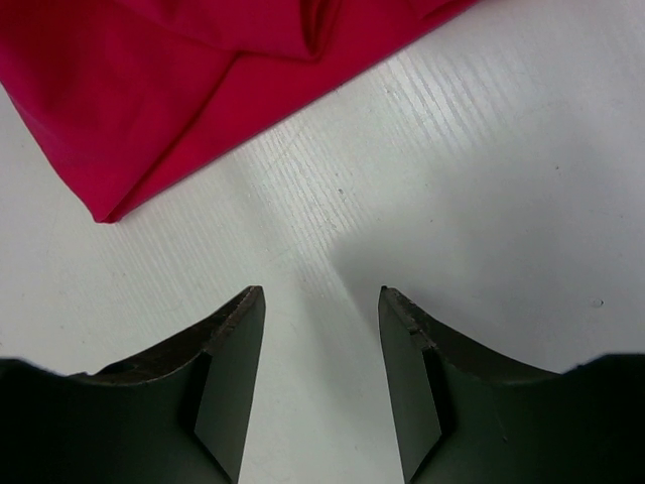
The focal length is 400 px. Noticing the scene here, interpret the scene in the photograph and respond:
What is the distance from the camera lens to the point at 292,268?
0.192m

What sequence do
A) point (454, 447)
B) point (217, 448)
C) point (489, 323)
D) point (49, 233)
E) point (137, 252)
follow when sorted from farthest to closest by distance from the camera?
point (49, 233) → point (137, 252) → point (489, 323) → point (217, 448) → point (454, 447)

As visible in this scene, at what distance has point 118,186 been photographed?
7.83 inches

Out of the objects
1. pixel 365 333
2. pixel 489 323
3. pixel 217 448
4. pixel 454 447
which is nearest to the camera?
pixel 454 447

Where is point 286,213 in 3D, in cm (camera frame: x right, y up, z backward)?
(-1.5, 1.3, -18.8)

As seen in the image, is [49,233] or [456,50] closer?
[456,50]

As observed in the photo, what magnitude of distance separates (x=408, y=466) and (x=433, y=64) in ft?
0.452

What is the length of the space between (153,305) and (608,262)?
0.222 meters

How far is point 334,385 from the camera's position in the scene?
196 millimetres

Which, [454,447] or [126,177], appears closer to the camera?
[454,447]

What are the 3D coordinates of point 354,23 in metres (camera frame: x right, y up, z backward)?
(0.014, 0.085, -0.154)

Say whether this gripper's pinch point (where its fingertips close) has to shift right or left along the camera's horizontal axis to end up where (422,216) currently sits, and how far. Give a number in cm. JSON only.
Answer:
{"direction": "right", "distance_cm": 4.3}

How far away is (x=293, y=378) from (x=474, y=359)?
0.463 ft

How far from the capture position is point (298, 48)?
0.156m

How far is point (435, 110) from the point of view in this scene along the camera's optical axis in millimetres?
156

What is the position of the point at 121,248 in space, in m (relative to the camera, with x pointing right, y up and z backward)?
(-0.115, -0.005, -0.231)

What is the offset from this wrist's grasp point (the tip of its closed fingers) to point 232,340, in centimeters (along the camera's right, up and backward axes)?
(-2.3, -0.5, 4.6)

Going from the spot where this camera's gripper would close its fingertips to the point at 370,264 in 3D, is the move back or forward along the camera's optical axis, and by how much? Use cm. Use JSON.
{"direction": "forward", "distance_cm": 2.9}

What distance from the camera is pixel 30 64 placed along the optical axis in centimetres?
16.3

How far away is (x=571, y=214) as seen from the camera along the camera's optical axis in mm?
146

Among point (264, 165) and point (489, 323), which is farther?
point (264, 165)

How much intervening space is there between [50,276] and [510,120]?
281mm

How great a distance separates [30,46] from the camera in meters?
0.162

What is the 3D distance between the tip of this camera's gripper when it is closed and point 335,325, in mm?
46

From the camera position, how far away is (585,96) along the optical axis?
0.450 ft

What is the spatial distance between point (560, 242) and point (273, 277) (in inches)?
4.91

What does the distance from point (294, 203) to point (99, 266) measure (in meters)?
0.138
